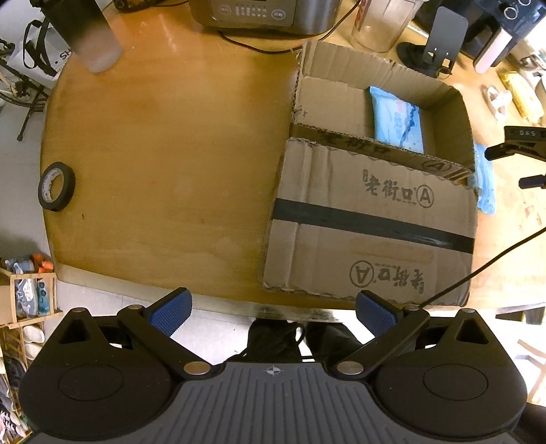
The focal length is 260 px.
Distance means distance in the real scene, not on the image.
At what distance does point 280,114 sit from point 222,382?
0.313m

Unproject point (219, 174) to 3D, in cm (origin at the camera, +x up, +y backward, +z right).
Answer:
(5.6, -29.8, -6.3)

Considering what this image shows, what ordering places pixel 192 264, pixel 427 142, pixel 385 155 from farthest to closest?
1. pixel 427 142
2. pixel 192 264
3. pixel 385 155

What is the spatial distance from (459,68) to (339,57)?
324 millimetres

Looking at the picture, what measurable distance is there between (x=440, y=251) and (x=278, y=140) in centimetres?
22.1

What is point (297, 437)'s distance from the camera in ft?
0.121

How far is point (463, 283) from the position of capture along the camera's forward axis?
210 millimetres

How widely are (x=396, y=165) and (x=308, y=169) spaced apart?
86 millimetres

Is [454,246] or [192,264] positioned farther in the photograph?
[192,264]

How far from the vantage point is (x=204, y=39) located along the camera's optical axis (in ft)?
1.064

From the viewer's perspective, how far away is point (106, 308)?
3.101 ft

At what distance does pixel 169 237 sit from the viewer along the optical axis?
11.27 inches

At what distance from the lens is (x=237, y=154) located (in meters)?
0.302

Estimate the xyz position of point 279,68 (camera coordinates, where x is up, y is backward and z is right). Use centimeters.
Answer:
(21.8, -32.1, 0.9)

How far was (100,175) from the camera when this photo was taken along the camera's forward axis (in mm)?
291

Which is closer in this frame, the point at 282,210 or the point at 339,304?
the point at 282,210

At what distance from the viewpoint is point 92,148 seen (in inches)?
11.61

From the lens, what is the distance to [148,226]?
0.286 m

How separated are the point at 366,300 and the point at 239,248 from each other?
189 millimetres

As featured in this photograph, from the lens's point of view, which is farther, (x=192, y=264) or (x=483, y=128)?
(x=483, y=128)

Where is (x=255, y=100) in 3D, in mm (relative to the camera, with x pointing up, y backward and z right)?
(159, -312, -23)

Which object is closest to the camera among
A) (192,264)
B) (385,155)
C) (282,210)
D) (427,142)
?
(282,210)
